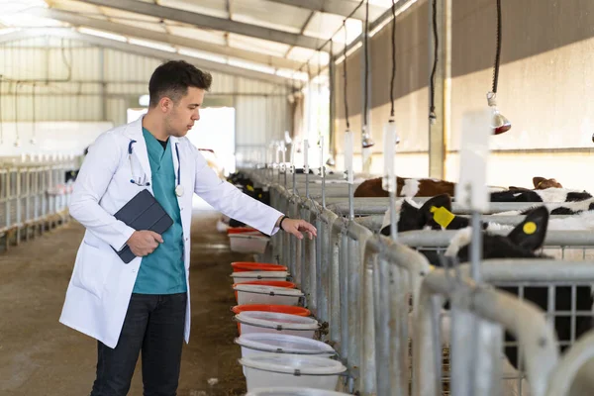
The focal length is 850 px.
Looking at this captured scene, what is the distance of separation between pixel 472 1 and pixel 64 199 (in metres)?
11.3

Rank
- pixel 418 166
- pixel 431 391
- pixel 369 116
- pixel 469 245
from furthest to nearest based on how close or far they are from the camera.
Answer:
pixel 369 116, pixel 418 166, pixel 469 245, pixel 431 391

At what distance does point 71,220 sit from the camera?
57.7 feet

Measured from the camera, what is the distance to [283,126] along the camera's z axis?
27875 mm

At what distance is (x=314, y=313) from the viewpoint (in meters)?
4.58

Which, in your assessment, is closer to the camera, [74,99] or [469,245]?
[469,245]

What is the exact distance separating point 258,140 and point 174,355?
25587 mm

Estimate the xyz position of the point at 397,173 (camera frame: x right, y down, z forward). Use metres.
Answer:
(1.46, -0.35, 12.39)

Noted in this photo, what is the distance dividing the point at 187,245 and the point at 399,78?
8.69 metres

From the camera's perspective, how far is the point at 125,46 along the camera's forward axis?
2572 centimetres

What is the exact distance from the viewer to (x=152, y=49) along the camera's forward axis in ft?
83.1

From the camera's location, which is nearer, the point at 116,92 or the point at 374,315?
the point at 374,315

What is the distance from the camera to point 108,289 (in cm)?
319

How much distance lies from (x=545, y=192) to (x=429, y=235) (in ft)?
6.95

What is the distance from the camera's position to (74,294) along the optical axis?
327 cm

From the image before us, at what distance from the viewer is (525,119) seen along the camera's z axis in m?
6.92

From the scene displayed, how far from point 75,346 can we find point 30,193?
8072 millimetres

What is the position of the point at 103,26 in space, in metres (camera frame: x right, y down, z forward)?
(-4.79, -4.26, 21.12)

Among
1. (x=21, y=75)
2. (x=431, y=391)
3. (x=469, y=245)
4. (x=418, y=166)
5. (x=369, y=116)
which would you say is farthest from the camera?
(x=21, y=75)

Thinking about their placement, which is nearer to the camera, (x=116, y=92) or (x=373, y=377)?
(x=373, y=377)

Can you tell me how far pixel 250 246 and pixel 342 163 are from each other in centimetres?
1043

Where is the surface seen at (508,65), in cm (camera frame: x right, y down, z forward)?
(182, -114, 734)

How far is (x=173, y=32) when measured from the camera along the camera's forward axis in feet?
69.6
